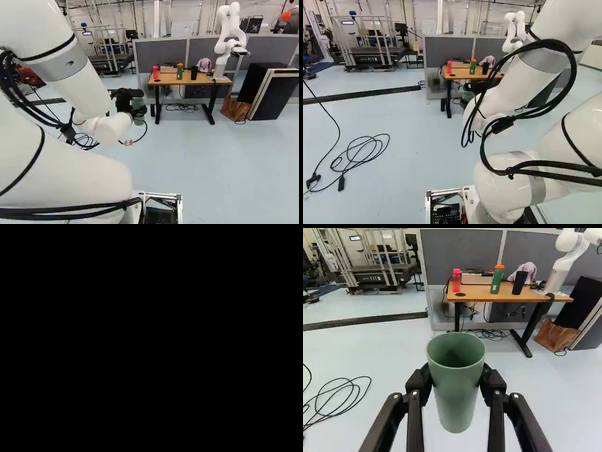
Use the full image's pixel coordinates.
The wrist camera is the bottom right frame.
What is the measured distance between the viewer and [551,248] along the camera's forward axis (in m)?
1.120

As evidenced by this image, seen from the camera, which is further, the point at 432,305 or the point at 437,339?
the point at 432,305

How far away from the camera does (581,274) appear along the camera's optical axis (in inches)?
49.61

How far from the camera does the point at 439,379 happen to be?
13.2cm

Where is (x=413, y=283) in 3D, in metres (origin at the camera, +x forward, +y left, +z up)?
(3.994, 1.557, 2.207)

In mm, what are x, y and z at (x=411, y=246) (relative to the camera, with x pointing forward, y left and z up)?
(4869, 2027, 4366)

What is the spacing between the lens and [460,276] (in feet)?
3.066

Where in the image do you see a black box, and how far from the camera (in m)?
(583, 298), 1.051 m

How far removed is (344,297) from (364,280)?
774mm

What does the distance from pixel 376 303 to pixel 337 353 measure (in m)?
1.664

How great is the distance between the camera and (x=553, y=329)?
4.369 ft

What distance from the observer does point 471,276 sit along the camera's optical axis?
1.107m

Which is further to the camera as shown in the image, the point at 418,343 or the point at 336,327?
the point at 336,327

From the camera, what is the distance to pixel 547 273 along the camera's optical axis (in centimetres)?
126.9

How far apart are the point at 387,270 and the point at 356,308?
1146 millimetres

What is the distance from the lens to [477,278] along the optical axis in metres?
1.121

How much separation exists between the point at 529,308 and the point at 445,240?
1300 millimetres

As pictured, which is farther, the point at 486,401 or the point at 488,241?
the point at 488,241

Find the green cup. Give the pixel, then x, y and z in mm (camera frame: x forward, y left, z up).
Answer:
(456,391), at (135, 0, -57)
